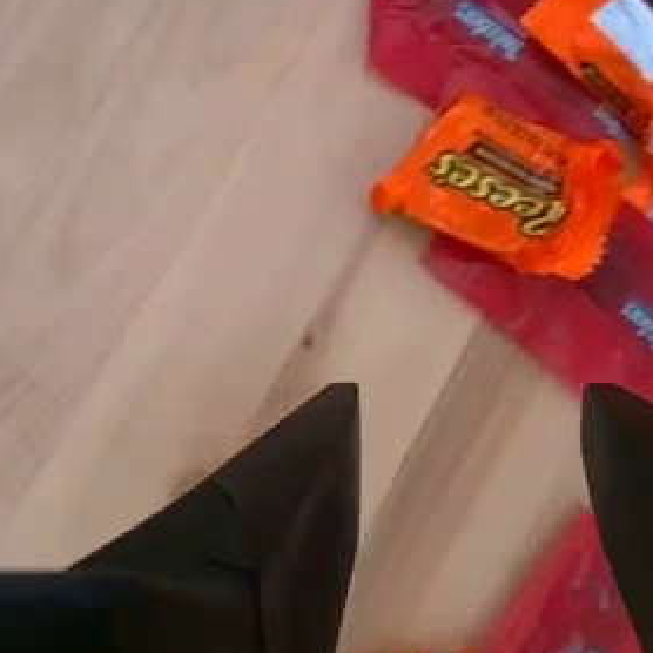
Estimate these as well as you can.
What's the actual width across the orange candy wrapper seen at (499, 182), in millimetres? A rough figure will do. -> My estimate is 63 millimetres.
